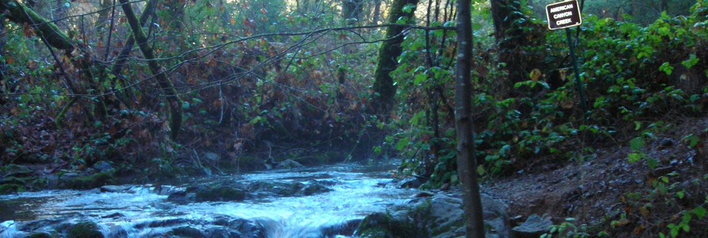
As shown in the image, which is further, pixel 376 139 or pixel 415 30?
pixel 376 139

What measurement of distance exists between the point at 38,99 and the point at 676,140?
12258 mm

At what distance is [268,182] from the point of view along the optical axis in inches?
372

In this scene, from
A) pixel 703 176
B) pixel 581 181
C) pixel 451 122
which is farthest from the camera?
pixel 451 122

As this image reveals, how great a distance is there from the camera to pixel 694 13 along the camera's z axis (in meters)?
7.58

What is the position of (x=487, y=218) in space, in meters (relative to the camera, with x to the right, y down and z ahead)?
(1.31, 0.98, 5.25)

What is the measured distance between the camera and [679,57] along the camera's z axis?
6.79 m

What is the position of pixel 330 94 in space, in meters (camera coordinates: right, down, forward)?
(-0.61, -0.64, 14.00)

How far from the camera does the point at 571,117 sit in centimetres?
684

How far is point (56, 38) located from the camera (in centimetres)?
1025

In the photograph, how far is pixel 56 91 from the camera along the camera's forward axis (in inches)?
420

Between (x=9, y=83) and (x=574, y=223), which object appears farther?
(x=9, y=83)

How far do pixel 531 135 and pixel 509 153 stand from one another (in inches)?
15.8

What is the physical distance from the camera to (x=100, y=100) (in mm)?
11023

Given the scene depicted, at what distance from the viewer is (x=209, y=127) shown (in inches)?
559

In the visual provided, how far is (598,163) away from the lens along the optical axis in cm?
575

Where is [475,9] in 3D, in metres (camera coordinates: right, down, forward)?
(1.88, -1.70, 8.28)

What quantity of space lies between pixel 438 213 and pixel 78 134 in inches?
347

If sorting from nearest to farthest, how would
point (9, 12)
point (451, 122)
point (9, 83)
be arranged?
point (451, 122), point (9, 12), point (9, 83)

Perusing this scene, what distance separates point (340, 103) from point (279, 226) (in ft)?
25.6

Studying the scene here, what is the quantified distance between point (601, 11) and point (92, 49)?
13372 millimetres

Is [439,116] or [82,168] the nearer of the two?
[439,116]

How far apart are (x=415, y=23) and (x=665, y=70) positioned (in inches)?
155
